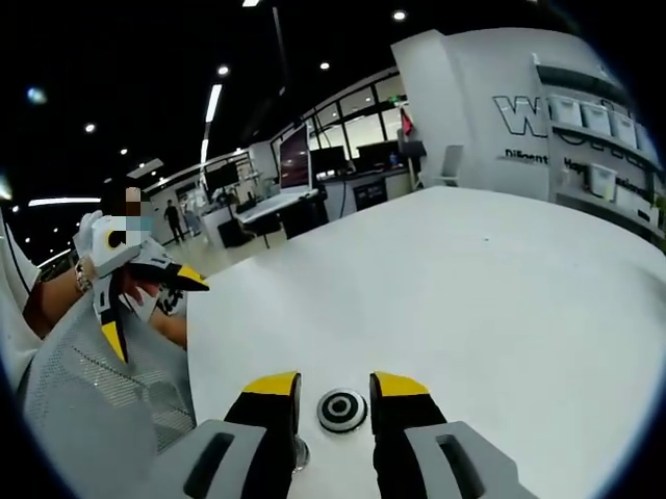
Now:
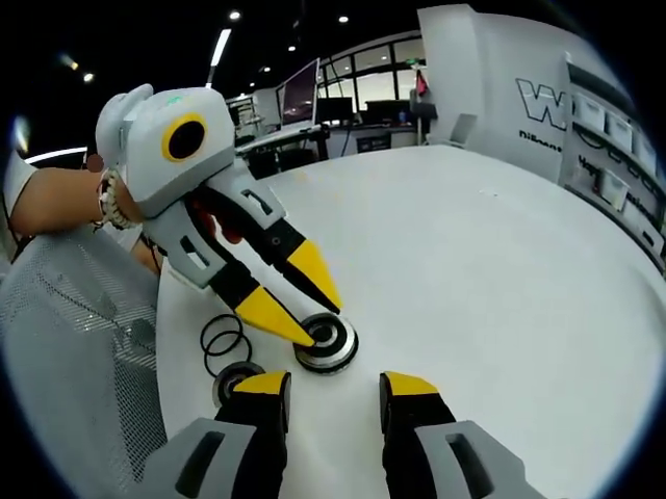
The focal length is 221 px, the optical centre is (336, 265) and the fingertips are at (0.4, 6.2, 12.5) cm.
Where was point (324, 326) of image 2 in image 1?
[340, 400]
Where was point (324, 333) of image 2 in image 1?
[340, 405]
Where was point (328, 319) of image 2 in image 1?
[343, 394]
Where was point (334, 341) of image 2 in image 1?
[349, 411]
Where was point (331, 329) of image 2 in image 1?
[345, 402]
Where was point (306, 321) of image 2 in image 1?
[326, 396]
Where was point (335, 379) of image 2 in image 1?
[350, 437]
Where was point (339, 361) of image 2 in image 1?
[353, 424]
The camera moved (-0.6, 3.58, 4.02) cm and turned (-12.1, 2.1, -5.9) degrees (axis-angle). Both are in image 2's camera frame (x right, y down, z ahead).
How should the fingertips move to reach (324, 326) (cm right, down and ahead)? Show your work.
In image 1: (340, 400)
Lens distortion: too large to triangulate
Depth by eye ~ 14.1 cm
Right of the camera = (x - centre x) * depth / focal length = (324 - 336) * 14.1 / 221 = -0.8 cm
Down from the camera = (y - centre y) * depth / focal length = (326 - 265) * 14.1 / 221 = 3.9 cm
Offset = (right, down, depth) - fingertips = (-0.8, 3.9, 14.1) - (0.4, 6.2, 12.5) = (-1.2, -2.3, 1.6) cm
Between the fingers? no
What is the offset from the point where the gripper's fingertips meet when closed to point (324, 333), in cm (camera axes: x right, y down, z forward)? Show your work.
In image 1: (340, 405)
Lens distortion: too large to triangulate
Depth by eye ~ 13.8 cm
Right of the camera ~ -0.8 cm
Down from the camera ~ 4.4 cm
Offset = (right, down, depth) - fingertips = (-0.8, 4.4, 13.8) - (0.4, 6.2, 12.5) = (-1.2, -1.8, 1.3) cm
Between the fingers? maybe
